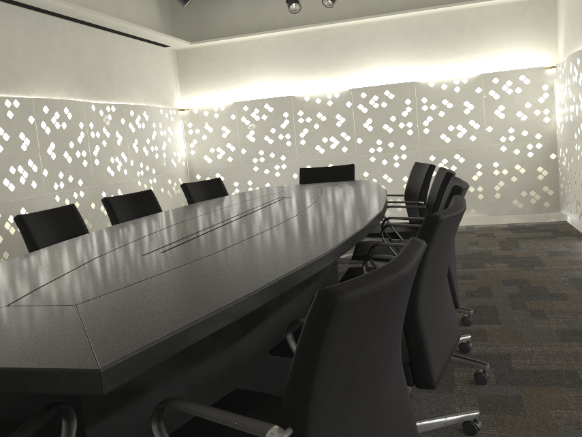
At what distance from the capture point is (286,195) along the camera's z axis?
136 inches

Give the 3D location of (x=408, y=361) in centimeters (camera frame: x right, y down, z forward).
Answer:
(30, 37, 158)

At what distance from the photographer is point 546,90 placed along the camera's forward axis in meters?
5.38

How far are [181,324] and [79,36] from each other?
13.7 ft

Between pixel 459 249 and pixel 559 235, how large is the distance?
90cm

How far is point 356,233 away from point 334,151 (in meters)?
4.04

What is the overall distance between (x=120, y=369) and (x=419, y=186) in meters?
2.96

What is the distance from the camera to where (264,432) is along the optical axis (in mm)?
882

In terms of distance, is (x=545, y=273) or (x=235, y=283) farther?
(x=545, y=273)

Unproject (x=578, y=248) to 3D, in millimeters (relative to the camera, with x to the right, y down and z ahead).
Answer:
(2078, 217, 4430)

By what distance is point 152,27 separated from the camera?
19.1ft

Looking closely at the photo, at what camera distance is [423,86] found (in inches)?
222

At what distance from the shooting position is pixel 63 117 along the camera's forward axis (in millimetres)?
4263

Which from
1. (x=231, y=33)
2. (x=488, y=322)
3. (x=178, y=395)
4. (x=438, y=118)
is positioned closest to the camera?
(x=178, y=395)

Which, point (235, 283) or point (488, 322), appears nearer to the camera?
point (235, 283)

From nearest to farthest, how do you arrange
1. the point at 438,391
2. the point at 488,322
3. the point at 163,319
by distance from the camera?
the point at 163,319 < the point at 438,391 < the point at 488,322

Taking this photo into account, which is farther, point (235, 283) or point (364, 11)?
point (364, 11)

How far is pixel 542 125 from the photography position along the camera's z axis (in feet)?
17.9

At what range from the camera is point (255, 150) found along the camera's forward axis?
6.13 meters

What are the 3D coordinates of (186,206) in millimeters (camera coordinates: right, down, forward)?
(-583, -66, 3338)

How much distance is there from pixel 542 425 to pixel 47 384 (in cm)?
161

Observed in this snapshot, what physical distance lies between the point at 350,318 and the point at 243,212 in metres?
1.93

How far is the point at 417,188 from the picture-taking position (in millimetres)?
3726
